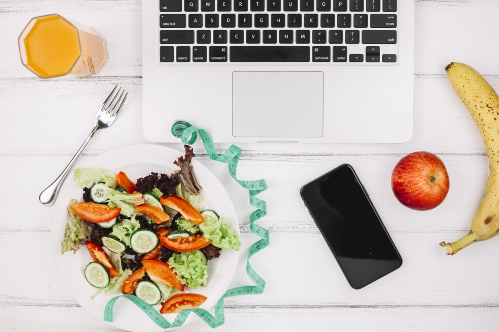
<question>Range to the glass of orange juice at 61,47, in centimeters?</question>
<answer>Somewhere near 51.8cm.</answer>
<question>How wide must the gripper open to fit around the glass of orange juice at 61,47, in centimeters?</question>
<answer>Roughly 6.4cm.</answer>
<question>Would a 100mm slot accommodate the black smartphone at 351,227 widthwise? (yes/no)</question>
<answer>Yes.</answer>
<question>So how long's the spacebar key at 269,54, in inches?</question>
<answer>3.6in end to end.</answer>
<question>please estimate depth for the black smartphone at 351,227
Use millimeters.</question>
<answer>576mm, roughly.</answer>
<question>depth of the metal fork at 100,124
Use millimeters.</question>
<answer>Somewhere near 576mm.</answer>
